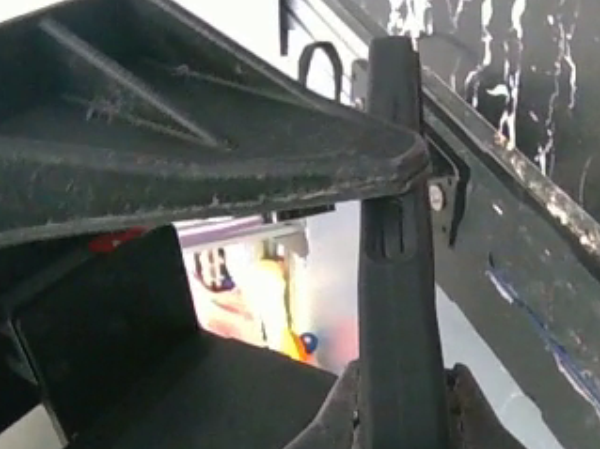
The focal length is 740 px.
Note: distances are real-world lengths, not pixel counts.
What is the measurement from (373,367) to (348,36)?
583mm

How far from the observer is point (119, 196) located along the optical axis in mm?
130

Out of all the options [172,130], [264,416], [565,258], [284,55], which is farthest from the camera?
[284,55]

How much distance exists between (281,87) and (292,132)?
0.017m

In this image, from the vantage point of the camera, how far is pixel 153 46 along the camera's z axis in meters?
0.169

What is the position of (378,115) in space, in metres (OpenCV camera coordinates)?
(0.017, -0.023, 0.158)

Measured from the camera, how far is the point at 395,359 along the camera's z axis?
10.8 centimetres

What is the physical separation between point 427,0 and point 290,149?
40.1 cm

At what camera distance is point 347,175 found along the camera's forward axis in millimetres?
131

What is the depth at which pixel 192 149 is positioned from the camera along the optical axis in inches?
5.40

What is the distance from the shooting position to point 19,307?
17.4cm

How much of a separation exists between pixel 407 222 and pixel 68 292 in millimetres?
91

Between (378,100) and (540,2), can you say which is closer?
(378,100)

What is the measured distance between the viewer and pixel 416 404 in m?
0.101

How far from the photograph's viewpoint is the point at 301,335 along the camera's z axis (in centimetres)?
97.5

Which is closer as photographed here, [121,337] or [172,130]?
[172,130]

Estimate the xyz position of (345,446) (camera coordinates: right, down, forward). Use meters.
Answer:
(0.006, 0.029, 0.096)

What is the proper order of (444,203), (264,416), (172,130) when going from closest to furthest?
(172,130)
(264,416)
(444,203)

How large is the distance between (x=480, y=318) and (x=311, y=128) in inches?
15.61

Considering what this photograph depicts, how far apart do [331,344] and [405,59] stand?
764mm

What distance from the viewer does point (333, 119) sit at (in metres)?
0.145

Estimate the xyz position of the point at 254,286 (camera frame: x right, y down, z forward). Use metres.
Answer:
(-0.064, 0.094, 1.123)

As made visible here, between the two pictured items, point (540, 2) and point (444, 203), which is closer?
point (540, 2)
